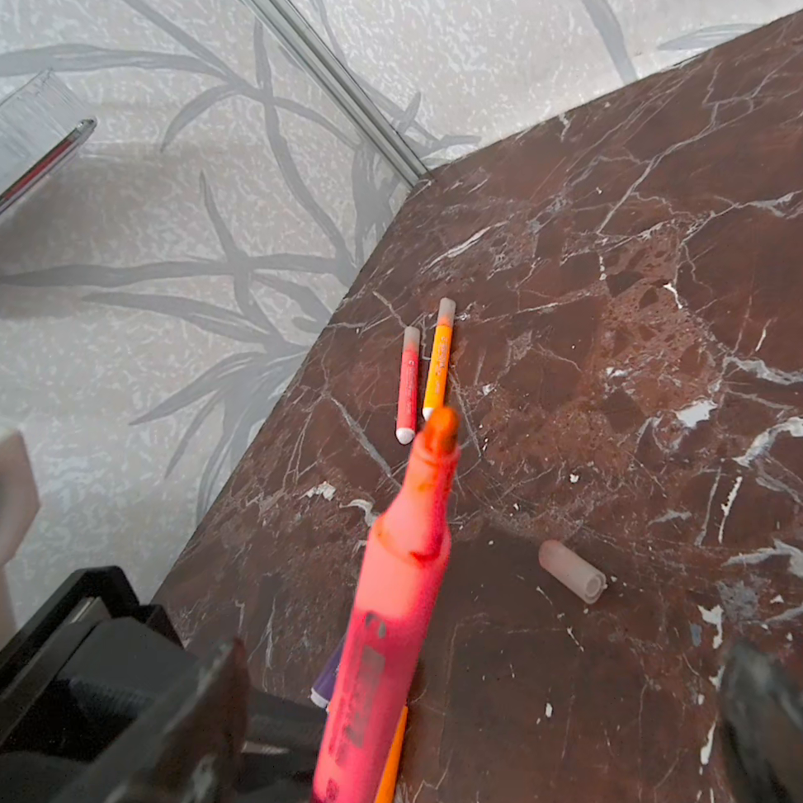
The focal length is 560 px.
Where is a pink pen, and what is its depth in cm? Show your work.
Location: (407, 545)
Opposite edges: (353, 610), (426, 628)
Span in pixels = sqrt((426 - 353)**2 + (628 - 610)**2) = 75 px
Actual span ~ 1.4 cm
Distance = focal length * actual span / span in pixels = 560 * 1.4 / 75 = 10.5 cm
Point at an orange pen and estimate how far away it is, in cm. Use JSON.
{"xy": [445, 305], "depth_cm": 53.6}
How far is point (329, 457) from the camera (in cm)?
53.8
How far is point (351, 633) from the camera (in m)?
0.108
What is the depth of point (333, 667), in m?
0.354
